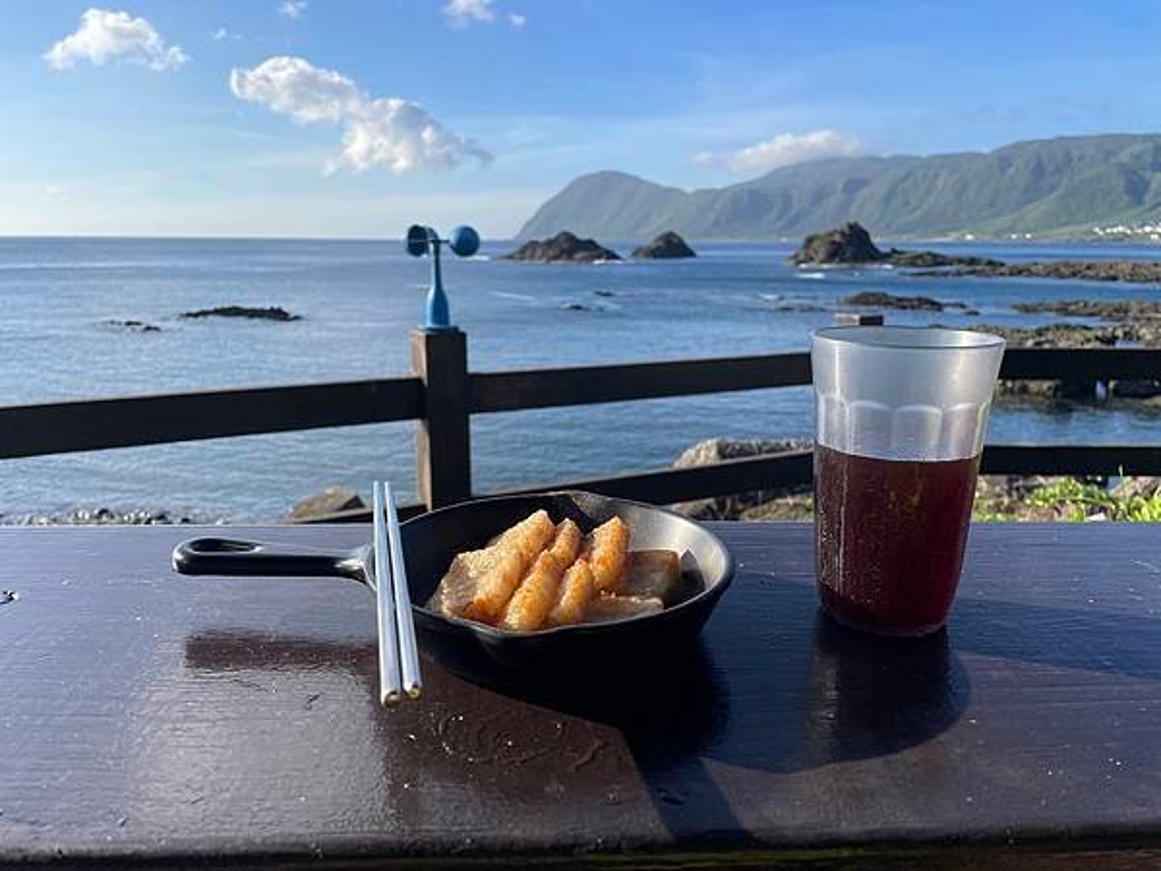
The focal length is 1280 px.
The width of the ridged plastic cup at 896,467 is 6.9 cm.
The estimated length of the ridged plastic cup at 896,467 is 13.4 cm.
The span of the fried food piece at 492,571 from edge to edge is 2.5 cm.
